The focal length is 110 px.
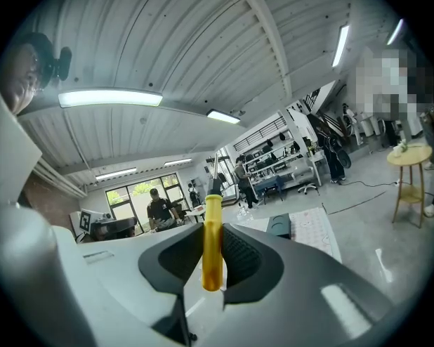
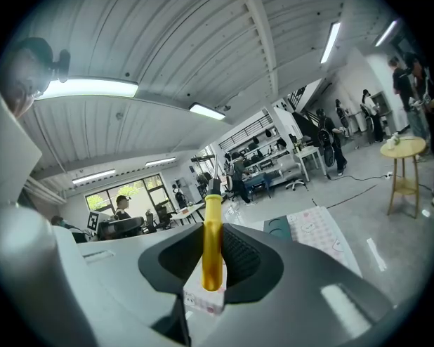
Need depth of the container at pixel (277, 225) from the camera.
~0.53 m
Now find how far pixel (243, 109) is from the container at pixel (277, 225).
~3.83 m
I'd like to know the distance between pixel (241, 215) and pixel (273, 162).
~2.40 m
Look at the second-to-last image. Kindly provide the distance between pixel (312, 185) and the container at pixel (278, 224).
~2.71 m
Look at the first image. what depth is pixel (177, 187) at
~5.47 m
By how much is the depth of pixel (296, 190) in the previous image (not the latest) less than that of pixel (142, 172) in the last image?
1.77 m
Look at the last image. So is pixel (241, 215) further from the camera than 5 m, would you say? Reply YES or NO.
NO
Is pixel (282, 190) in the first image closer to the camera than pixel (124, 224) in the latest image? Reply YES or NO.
NO
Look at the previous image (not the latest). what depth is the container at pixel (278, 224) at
~0.62 m
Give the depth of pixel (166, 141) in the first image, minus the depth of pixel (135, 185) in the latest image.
-1.46 m
